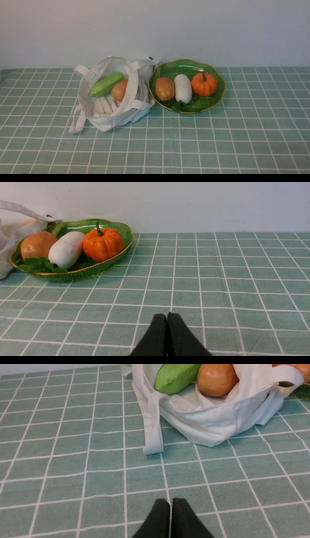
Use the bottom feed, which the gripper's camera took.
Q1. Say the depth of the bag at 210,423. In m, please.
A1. 0.317

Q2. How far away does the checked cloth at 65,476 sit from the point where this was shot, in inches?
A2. 12.4

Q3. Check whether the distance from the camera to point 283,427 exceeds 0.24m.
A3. Yes.

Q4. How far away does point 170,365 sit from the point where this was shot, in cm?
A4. 41.1

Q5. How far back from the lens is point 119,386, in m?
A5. 0.471

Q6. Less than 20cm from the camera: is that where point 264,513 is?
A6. No.

